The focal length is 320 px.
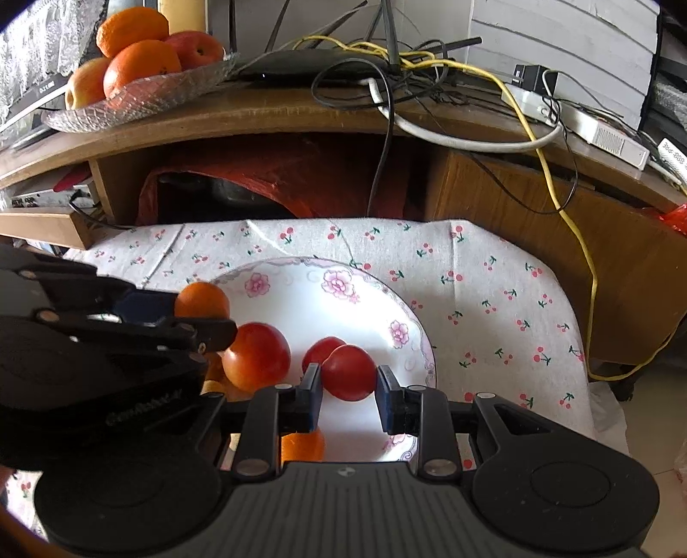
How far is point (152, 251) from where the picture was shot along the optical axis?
303mm

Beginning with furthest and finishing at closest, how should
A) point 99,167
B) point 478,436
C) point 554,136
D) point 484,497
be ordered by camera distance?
point 99,167 → point 554,136 → point 478,436 → point 484,497

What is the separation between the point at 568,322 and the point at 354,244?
0.670 ft

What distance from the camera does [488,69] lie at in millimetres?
398

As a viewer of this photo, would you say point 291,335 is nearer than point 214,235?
Yes

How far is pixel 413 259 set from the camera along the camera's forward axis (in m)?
0.270

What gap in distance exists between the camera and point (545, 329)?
0.745 ft

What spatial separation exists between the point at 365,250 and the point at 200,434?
232mm

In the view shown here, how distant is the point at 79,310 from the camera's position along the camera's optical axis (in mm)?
112

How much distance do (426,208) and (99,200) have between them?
1.478ft

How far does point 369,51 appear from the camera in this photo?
0.354 meters

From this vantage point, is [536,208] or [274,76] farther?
[274,76]

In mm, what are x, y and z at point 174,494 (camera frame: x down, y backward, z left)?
(35, -44, 31)

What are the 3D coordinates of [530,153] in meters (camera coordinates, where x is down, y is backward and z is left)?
(-0.125, -0.223, -0.160)

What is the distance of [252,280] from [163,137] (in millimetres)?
167

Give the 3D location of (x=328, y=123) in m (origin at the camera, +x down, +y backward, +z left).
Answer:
(-0.142, -0.234, 0.014)

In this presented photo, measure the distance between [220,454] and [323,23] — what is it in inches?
24.82

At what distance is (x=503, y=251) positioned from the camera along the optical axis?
258mm

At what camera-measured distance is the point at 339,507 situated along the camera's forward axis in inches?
1.82

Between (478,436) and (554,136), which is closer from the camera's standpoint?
(478,436)

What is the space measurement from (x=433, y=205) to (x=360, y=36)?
0.386 m

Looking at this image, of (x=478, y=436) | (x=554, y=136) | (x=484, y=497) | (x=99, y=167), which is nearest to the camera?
(x=484, y=497)

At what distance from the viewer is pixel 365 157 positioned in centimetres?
40.7
